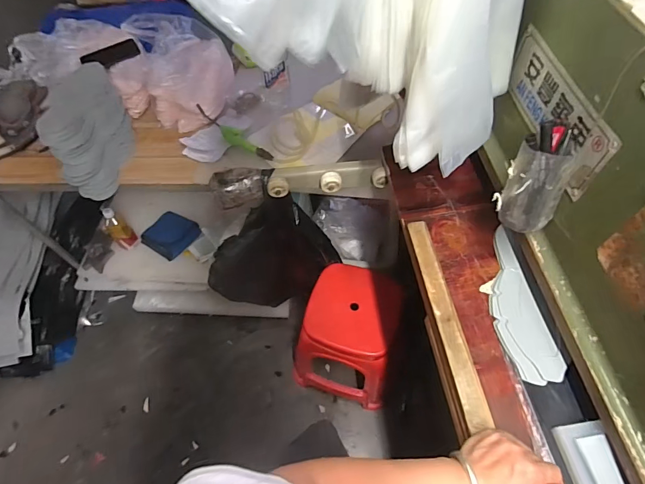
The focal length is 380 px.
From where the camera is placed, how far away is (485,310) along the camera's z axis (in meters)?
0.589

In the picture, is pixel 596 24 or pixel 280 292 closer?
pixel 596 24

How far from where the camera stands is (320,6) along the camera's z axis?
0.359 m

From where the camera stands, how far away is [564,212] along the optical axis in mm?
516

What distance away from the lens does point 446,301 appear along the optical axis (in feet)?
1.893

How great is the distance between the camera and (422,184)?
73.1cm

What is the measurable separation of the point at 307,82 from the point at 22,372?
1.236 meters

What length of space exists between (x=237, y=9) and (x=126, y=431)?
1453 millimetres

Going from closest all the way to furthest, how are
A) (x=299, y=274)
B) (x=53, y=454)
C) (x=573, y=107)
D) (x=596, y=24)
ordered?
(x=596, y=24)
(x=573, y=107)
(x=299, y=274)
(x=53, y=454)

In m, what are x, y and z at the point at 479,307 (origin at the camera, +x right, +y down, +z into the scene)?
(0.243, 0.101, 0.594)

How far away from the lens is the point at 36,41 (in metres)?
1.089

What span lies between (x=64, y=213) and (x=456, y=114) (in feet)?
4.702

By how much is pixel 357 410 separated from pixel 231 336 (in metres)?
0.528

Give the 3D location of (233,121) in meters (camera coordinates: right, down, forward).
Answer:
(-0.260, -0.351, 1.118)

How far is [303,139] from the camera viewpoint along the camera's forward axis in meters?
1.019

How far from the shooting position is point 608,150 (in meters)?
0.433

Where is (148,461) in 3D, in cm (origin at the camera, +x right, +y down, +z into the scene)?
(-57.2, 72.2, 126.4)

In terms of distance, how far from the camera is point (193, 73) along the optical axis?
43.05 inches

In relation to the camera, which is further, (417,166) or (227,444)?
(227,444)

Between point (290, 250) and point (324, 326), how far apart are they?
239 millimetres

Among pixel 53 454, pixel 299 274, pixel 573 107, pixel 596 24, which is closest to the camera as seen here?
pixel 596 24

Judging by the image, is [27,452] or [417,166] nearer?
[417,166]

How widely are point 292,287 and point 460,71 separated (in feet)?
2.732
